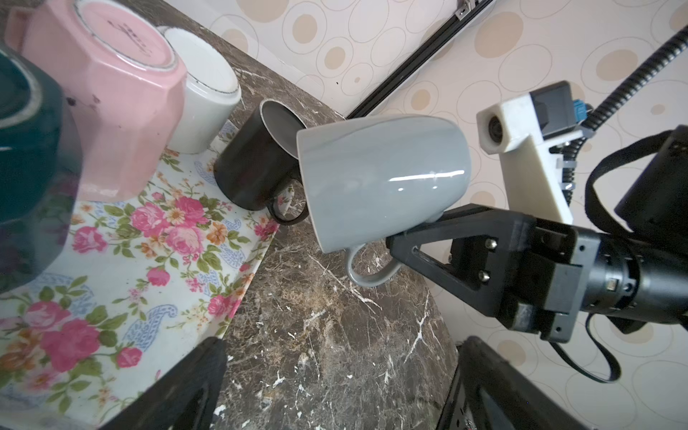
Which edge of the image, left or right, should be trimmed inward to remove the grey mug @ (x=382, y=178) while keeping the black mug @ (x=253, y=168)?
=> Right.
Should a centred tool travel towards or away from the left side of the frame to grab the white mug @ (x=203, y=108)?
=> Towards.
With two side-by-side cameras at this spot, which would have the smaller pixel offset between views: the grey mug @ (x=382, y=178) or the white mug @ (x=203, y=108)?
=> The white mug.
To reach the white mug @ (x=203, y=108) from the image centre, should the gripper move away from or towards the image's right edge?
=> Away from.
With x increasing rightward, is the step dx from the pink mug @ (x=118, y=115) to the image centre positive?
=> Yes.
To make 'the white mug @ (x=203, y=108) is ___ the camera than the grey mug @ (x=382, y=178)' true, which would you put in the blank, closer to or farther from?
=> Farther from.
